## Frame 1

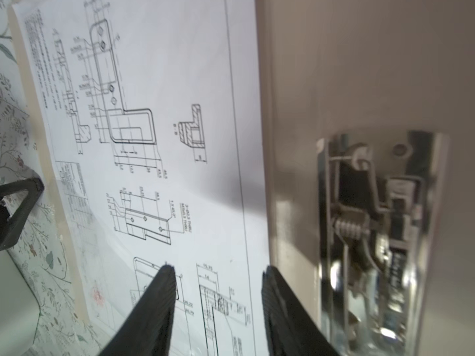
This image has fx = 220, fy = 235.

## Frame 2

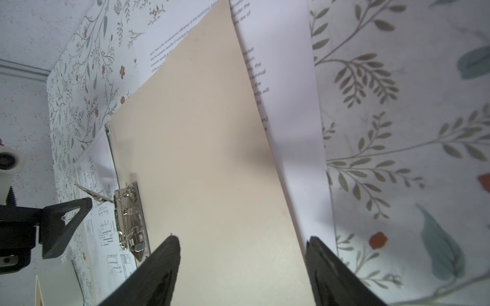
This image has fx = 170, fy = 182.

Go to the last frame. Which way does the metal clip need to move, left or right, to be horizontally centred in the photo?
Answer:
right
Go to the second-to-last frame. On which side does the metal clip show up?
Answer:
right
